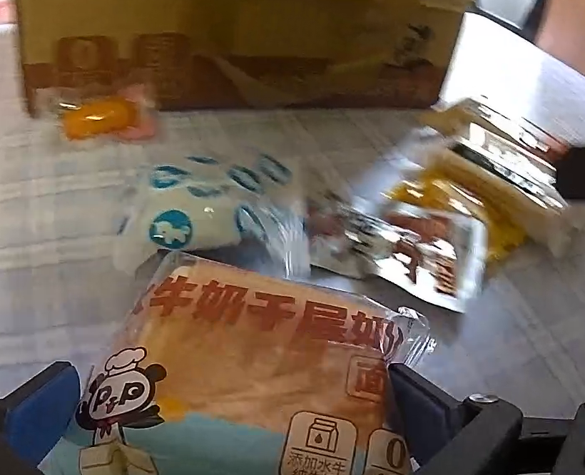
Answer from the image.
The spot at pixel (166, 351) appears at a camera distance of 0.109 metres.
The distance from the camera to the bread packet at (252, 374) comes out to 0.110 metres.
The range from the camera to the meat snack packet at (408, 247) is 0.250 metres.
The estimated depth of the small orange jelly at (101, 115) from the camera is 0.285 metres.
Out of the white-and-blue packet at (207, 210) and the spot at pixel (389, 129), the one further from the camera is the spot at pixel (389, 129).
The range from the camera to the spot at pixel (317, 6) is 0.297 metres.
